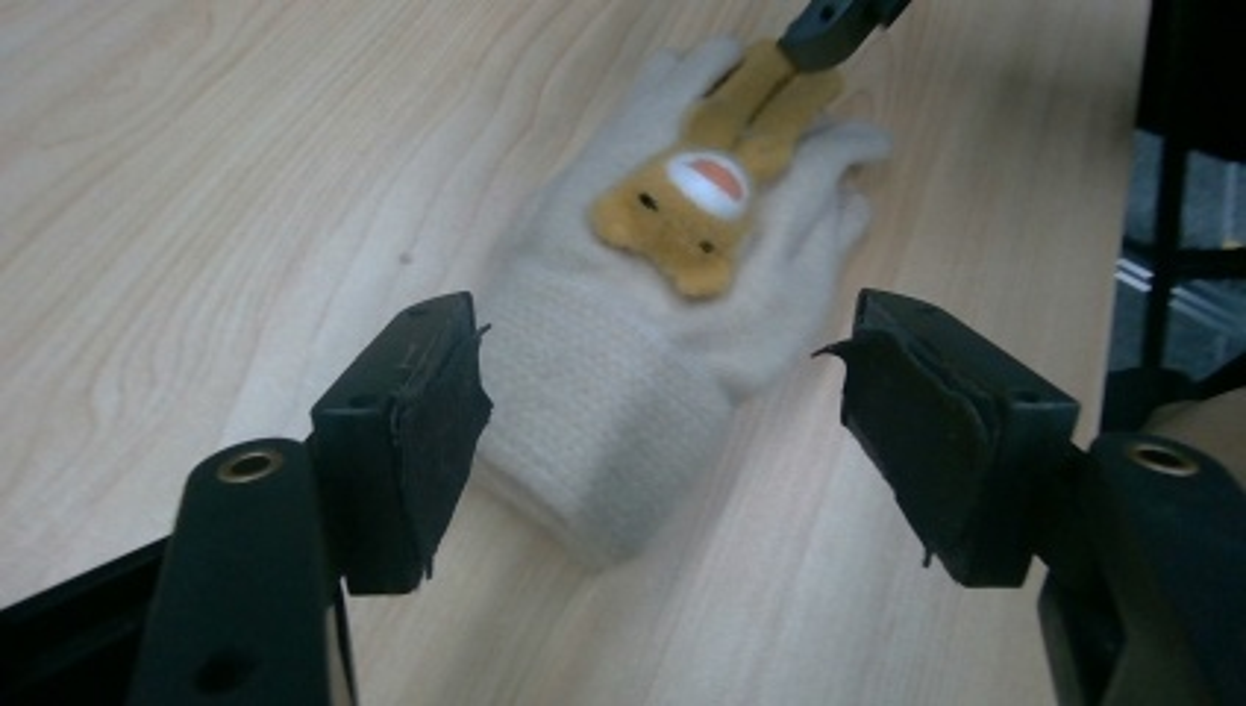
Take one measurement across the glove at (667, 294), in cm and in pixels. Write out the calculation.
Real span ~ 8.3 cm
Endpoints: (544, 193), (771, 380)
Apparent span = sqrt((771 - 544)**2 + (380 - 193)**2) = 294 px
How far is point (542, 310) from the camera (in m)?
0.16
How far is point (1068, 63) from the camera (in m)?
0.30
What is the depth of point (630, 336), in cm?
15.8
